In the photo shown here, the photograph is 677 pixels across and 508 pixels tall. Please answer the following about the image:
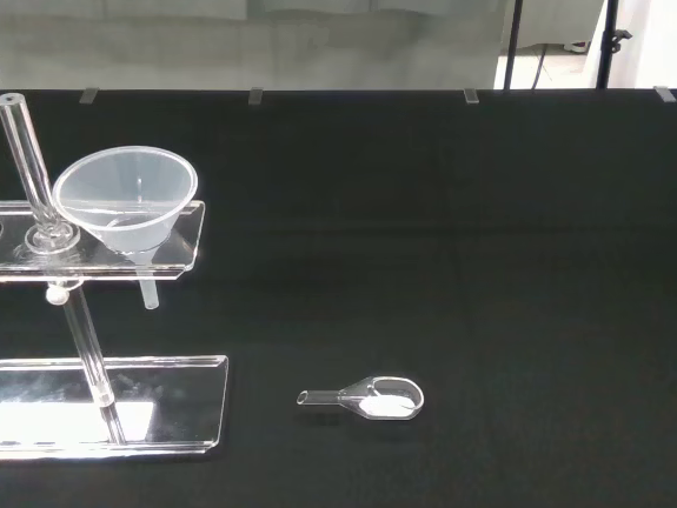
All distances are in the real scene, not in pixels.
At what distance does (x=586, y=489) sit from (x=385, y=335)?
0.713ft

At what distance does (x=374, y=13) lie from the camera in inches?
45.37

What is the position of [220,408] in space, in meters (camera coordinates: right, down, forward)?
(-0.099, 0.131, 0.609)

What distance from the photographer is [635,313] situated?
27.75 inches

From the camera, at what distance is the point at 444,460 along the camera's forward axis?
573mm

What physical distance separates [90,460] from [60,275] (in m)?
0.178

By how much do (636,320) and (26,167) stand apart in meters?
0.553

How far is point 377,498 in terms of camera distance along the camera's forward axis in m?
0.548

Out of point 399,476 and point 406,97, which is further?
point 406,97

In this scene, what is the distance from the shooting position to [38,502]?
0.543 m

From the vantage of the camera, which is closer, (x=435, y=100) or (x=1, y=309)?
(x=1, y=309)

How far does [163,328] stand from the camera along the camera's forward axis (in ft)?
2.236

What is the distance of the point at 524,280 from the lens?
2.426ft

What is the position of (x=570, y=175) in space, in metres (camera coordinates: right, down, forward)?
(0.286, -0.097, 0.889)

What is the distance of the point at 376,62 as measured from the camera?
120.6 centimetres

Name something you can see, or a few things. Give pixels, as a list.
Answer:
- clear scoop (366, 398)

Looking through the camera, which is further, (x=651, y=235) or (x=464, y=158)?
(x=464, y=158)

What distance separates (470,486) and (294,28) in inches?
32.90
